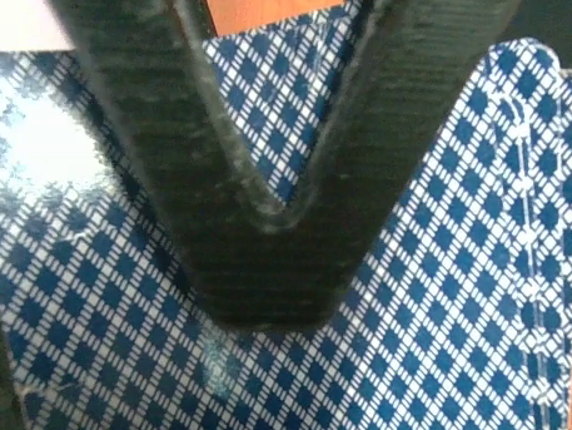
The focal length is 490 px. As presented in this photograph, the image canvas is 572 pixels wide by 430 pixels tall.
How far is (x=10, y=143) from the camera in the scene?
0.195ft

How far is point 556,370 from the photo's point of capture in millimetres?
58

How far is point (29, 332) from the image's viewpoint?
0.061 metres

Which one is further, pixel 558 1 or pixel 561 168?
pixel 558 1

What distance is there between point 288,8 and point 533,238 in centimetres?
33.3

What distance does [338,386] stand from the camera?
6.2 centimetres

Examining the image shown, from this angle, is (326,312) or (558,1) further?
(558,1)

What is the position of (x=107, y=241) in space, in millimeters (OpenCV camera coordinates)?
(-22, 3, 62)

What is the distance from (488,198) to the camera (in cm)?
5.9

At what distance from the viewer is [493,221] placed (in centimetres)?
5.9

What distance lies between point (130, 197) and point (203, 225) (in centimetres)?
1.2

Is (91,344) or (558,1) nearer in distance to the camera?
(91,344)

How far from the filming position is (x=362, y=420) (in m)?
0.061

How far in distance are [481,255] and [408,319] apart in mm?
12

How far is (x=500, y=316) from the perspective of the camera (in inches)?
2.32

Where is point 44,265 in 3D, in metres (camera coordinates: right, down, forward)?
(-0.029, 0.006, 0.061)

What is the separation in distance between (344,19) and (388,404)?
0.156ft

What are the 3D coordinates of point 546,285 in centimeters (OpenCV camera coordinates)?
(3.2, 0.9, 5.8)

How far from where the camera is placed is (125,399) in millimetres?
62

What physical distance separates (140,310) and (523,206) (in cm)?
4.9
